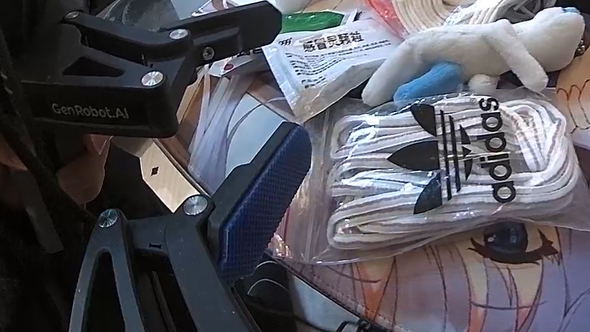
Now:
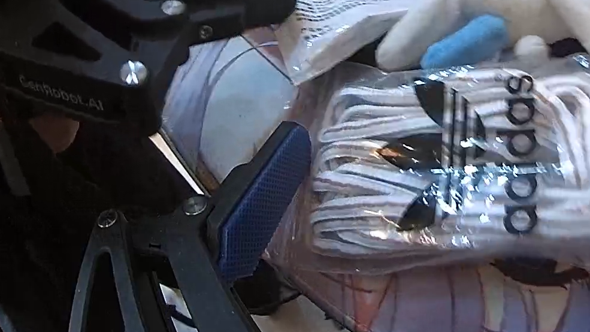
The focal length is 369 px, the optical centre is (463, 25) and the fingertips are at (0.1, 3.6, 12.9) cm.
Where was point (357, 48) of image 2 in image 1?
[347, 91]
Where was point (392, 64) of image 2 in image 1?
[374, 102]
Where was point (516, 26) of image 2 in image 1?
[468, 68]
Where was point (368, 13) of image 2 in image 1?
[353, 64]
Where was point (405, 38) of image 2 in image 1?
[382, 82]
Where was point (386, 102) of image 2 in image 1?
[386, 124]
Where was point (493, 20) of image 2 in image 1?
[449, 66]
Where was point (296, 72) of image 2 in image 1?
[301, 113]
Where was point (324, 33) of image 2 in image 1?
[320, 82]
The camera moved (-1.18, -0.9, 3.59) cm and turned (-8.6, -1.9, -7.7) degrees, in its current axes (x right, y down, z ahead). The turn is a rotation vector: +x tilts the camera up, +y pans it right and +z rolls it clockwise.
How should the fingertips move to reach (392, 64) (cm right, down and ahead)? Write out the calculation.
Match in image 1: (374, 102)
Lens distortion: small
Without the rotation = (374, 102) rotated by (8.6, 1.9, 7.7) degrees = (383, 34)
Disparity in y = 34 - 64 = -30 px
Pixels from centre = 34 - 25 = 9 px
Depth = (focal length * move down - pixels from centre * move ahead) / disparity = (369 * (-0.9) - 9 * 3.59) / (-30) = (-332.1 - 32.31) / (-30) = -364.41 / (-30) = 12.1 cm
Right of the camera = (x - centre x) * depth / focal length = (392 - 463) * 12.1 / 369 = -2.3 cm
Down from the camera = (y - centre y) * depth / focal length = (64 - 25) * 12.1 / 369 = 1.3 cm
Offset = (right, down, depth) - fingertips = (-2.3, 1.3, 12.1) - (0.1, 3.6, 12.9) = (-2.4, -2.3, -0.8) cm
Would the fingertips close on that exact spot? no
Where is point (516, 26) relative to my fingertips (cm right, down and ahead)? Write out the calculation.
Match in image 1: (468, 68)
Lens distortion: small
Without the rotation = (468, 68) rotated by (8.6, 1.9, 7.7) degrees = (478, 14)
Disparity in x = 478 - 516 = -38 px
Pixels from centre = 478 - 463 = 15 px
Depth = (focal length * move right - pixels from centre * move ahead) / disparity = (369 * (-1.18) - 15 * 3.59) / (-38) = (-435.42 - 53.85) / (-38) = -489.27 / (-38) = 12.9 cm
Right of the camera = (x - centre x) * depth / focal length = (516 - 463) * 12.9 / 369 = 1.9 cm
Down from the camera = (y - centre y) * depth / focal length = (26 - 25) * 12.9 / 369 = 0.0 cm
Offset = (right, down, depth) - fingertips = (1.9, 0.0, 12.9) - (0.1, 3.6, 12.9) = (1.8, -3.6, 0.0) cm
Would the fingertips close on that exact spot? no
